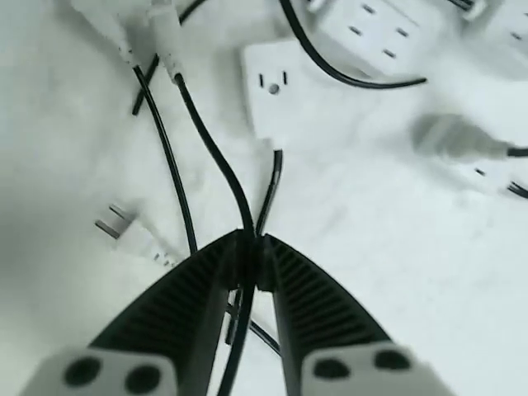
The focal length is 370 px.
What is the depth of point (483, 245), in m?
0.24
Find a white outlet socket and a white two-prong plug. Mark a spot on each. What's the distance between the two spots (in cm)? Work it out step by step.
White outlet socket: at (388, 37), depth ~ 19.2 cm
White two-prong plug: at (134, 238), depth ~ 21.9 cm
Offset across the image ~ 17.4 cm
Depth offset = 21.9 - 19.2 = 2.7 cm
Distance = sqrt(offset across the image**2 + depth offset**2) = sqrt(17.4**2 + 2.7**2) = 17.6 cm
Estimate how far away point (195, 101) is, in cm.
20.6
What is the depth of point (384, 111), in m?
0.22
